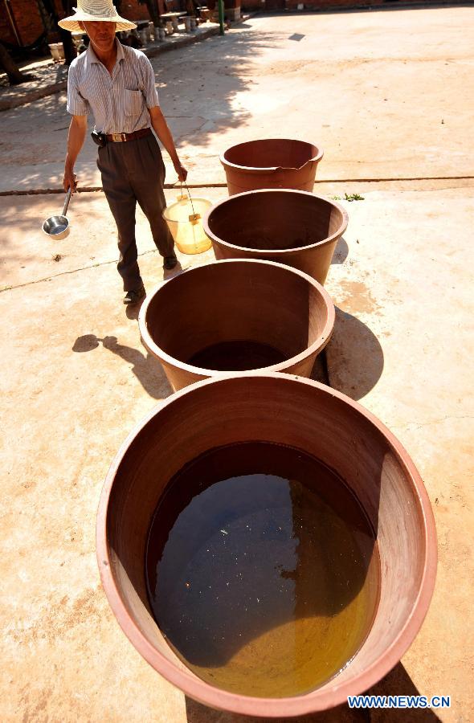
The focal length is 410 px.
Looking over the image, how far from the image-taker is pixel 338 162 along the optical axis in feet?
20.5

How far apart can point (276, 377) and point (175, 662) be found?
1.11 m

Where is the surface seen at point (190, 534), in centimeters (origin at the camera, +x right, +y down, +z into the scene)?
(-24, 87, 203)

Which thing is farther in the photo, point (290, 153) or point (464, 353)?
point (290, 153)

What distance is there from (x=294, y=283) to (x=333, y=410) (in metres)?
1.02

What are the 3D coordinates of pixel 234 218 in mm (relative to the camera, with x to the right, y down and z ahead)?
(-17, -1216, 3445)

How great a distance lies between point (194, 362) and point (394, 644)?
2.18 metres

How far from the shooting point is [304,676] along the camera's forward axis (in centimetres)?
156

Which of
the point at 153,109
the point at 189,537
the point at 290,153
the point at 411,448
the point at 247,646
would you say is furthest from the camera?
the point at 290,153

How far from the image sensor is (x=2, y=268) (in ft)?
15.0

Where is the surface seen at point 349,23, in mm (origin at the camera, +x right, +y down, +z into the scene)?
(5351, -16129, 19391)

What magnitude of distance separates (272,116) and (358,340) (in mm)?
6995

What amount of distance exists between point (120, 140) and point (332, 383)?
2.44 metres

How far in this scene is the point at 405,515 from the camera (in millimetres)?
1541

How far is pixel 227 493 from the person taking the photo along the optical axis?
2.19m

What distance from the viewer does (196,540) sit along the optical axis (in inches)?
79.6

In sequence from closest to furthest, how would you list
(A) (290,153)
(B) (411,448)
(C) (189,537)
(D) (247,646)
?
(D) (247,646) < (C) (189,537) < (B) (411,448) < (A) (290,153)

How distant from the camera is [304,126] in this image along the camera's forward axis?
7715 mm

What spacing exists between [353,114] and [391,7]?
22.2 metres

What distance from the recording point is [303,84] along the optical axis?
10477 millimetres

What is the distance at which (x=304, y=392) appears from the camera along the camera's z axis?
6.07ft

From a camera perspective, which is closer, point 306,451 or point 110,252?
point 306,451
